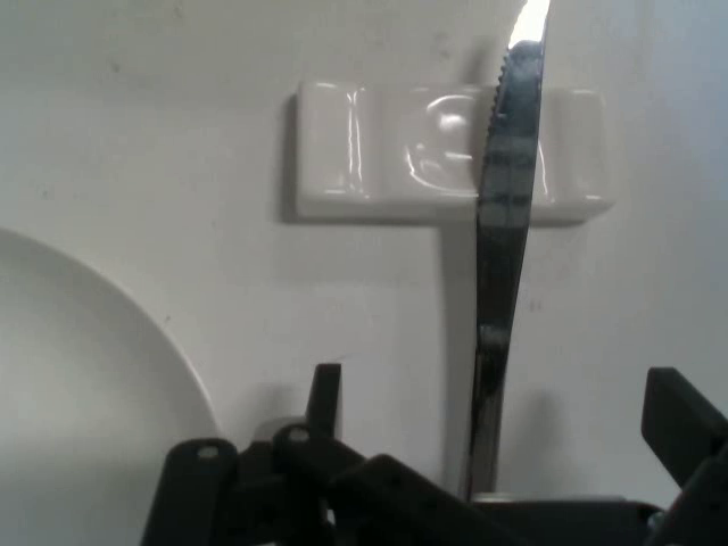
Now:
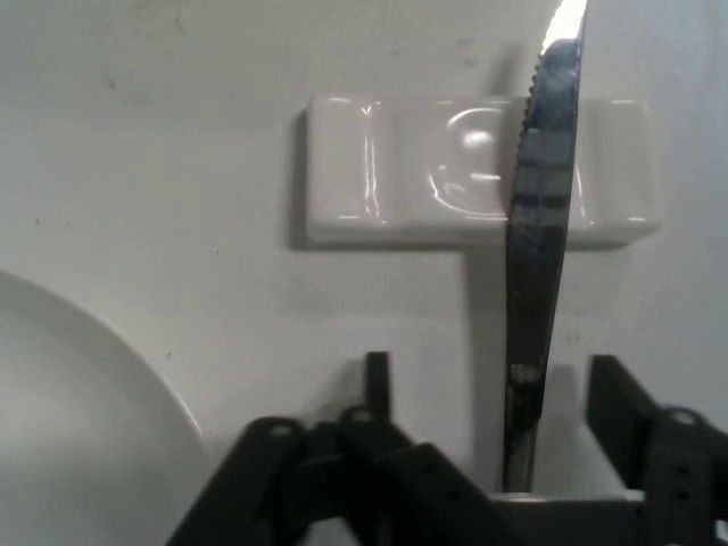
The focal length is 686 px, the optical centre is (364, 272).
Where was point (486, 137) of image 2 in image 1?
[459, 121]
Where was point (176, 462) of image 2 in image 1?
[177, 412]
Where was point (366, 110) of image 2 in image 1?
[352, 96]
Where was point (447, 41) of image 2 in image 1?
[425, 34]
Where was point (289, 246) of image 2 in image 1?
[280, 219]
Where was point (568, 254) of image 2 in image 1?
[531, 229]
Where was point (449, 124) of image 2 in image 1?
[427, 109]
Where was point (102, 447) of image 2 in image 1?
[108, 400]
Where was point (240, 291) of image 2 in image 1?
[234, 260]
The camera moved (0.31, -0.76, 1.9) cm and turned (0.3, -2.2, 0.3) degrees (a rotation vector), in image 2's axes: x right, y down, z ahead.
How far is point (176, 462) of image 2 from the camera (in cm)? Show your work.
Same point in image 1: (177, 412)
Lens distortion: small
Corrected for the turn = (177, 412) rotated by (-0.3, 2.2, -0.3) degrees = (206, 415)
Parallax in y = 415 - 462 = -47 px
Pixels from centre = 415 - 272 = 143 px
Depth = (focal length · move down - pixels from centre · move ahead) / parallax = (686 · (-0.76) - 143 · 1.9) / (-47) = (-521.36 - 271.7) / (-47) = -793.06 / (-47) = 16.9 cm
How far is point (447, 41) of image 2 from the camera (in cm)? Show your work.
Same point in image 1: (425, 34)
Lens distortion: small
Corrected for the turn = (425, 34) rotated by (-0.3, 2.2, -0.3) degrees = (450, 37)
Parallax in y = 37 - 41 = -4 px, too small to triangulate
Depth ≈ 21.0 cm
